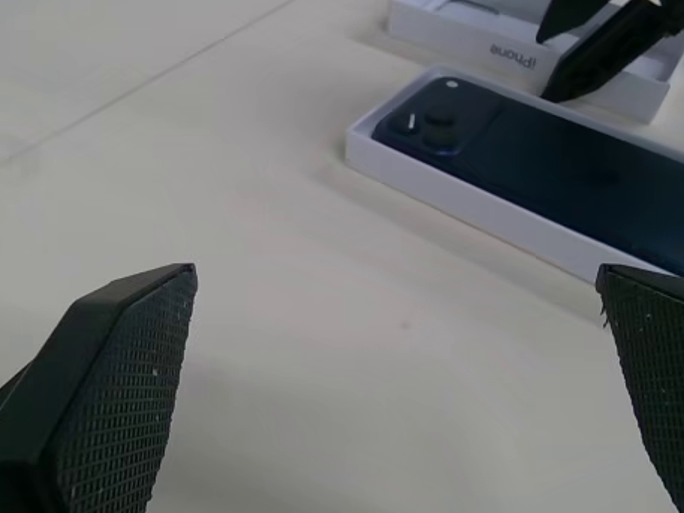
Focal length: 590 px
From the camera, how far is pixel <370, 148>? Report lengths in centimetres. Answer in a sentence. The depth is 26.3 centimetres.
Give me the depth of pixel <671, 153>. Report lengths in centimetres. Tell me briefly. Around 27.0 centimetres.
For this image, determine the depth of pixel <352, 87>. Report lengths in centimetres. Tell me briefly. Close to 32.4 centimetres.
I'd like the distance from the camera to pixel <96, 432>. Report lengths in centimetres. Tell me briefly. Maybe 6.5 centimetres.
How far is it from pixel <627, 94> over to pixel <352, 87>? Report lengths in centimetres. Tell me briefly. 15.1 centimetres or so.
